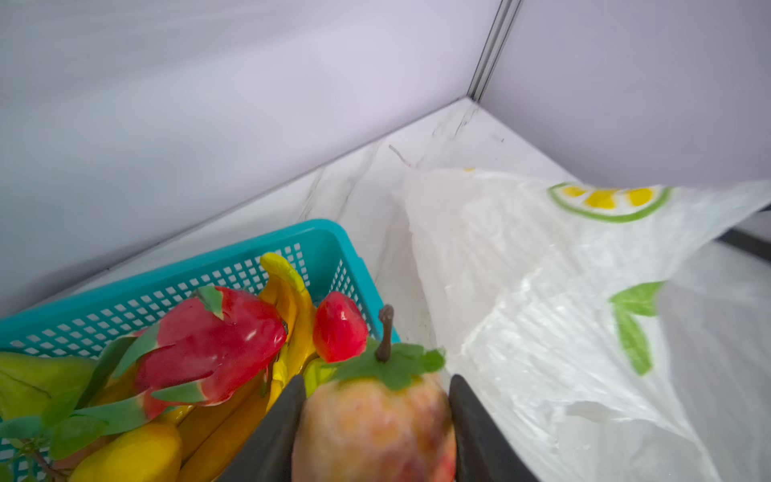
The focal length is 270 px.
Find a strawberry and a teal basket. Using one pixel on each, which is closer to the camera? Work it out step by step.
Strawberry: pixel (338, 330), depth ≈ 23.3 cm
Teal basket: pixel (209, 258), depth ≈ 27.2 cm
Depths: 23.3 < 27.2
Closer: strawberry
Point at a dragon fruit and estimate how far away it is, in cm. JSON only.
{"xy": [209, 346], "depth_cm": 21.6}
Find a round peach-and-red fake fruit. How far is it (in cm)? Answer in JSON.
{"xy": [372, 426], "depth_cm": 6.5}
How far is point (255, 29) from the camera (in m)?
0.305
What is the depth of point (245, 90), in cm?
34.1
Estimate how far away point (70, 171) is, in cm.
28.0
